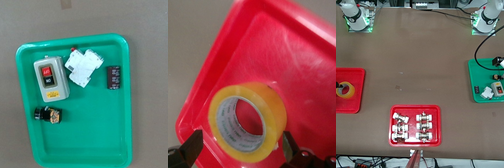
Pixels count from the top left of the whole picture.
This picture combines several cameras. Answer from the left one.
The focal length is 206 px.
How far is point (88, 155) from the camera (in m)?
0.562
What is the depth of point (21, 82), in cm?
50.2
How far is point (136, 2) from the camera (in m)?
0.426
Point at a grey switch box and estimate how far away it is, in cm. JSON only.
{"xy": [52, 79], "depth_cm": 46.0}
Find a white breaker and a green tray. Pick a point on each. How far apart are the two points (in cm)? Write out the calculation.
White breaker: at (83, 67), depth ≈ 45.4 cm
Green tray: at (79, 148), depth ≈ 56.1 cm
Gap in the image plane ≈ 20.0 cm
Depth gap = 56.1 - 45.4 = 10.7 cm
Straight-line distance = √(gap in the image plane² + depth gap²) = √(20.0² + 10.7²) = 22.7 cm
